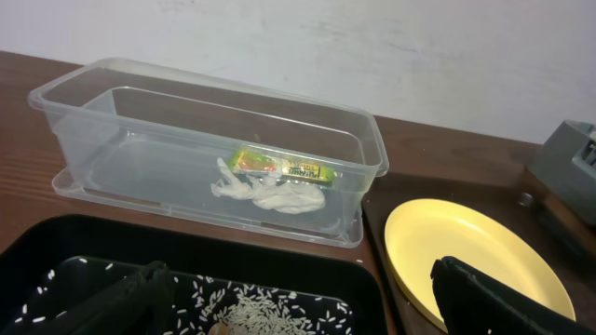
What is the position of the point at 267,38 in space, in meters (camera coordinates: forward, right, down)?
(0.534, -0.058, -0.229)

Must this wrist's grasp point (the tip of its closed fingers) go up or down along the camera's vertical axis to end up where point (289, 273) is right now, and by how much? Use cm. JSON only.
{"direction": "down", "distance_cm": 5.4}

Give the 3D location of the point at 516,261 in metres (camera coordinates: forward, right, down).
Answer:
(0.337, 0.243, 0.106)

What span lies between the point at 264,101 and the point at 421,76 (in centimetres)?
36.4

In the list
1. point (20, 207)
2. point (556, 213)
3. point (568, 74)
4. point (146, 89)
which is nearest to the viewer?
point (20, 207)

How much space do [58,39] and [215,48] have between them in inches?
10.75

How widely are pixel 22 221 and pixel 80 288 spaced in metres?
0.100

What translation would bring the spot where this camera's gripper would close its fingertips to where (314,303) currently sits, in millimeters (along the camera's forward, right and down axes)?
(160, 13, 81)

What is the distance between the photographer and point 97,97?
12.75 inches

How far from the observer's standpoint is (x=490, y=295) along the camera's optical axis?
65 millimetres

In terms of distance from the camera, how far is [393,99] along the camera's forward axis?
1.987 feet

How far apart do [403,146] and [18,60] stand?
0.684 m

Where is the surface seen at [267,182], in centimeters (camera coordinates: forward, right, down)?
(28.4, -3.1, 1.4)

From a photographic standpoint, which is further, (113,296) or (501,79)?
(501,79)

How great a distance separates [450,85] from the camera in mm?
594

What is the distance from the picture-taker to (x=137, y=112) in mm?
377

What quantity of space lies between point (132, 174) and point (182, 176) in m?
0.051

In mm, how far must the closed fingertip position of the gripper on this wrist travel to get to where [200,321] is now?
170

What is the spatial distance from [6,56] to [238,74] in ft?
1.300

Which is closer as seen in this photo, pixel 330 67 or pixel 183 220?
pixel 183 220

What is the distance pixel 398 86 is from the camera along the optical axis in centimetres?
59.0

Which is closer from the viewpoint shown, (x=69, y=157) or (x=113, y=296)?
(x=113, y=296)

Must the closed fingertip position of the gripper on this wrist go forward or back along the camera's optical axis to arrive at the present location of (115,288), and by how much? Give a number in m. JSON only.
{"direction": "back", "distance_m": 0.021}

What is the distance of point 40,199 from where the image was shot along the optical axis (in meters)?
0.289

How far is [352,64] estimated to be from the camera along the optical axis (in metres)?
0.565

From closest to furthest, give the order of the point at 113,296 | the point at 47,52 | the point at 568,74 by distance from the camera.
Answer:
the point at 113,296 < the point at 47,52 < the point at 568,74

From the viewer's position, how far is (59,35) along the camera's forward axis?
521mm
